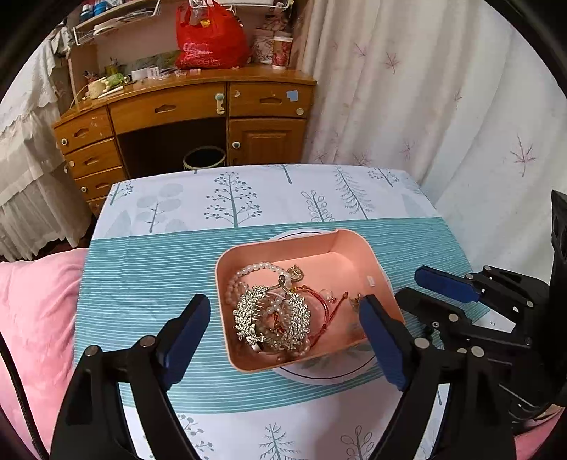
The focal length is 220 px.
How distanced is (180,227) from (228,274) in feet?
0.376

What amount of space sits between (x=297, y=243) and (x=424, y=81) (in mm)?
512

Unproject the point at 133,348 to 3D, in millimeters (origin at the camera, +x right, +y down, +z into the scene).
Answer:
(-59, 43, 63)

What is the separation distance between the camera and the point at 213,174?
0.360 meters

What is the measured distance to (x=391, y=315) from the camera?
20.9 centimetres

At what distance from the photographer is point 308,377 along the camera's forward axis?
19.5cm

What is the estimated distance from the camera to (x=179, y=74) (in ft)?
2.065

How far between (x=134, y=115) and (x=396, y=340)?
0.979 meters

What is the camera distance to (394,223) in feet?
1.142

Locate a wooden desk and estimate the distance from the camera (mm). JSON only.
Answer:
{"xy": [184, 116], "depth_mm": 692}

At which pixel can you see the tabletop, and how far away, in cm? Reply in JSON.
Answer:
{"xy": [247, 198], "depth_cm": 33.4}

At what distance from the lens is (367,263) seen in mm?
250

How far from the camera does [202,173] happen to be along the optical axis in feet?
1.177

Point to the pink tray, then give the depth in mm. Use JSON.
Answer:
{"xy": [354, 248], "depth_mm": 266}

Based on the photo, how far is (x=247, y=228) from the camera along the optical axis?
300 mm

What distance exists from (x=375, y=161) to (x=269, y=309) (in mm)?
588

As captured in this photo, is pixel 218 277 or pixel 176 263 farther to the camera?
pixel 176 263

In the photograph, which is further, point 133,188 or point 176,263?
point 133,188

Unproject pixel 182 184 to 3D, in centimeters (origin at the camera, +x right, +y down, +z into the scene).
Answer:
(-17.1, -9.4, 33.7)

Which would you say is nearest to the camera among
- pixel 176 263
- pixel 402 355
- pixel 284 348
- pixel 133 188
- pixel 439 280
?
pixel 402 355
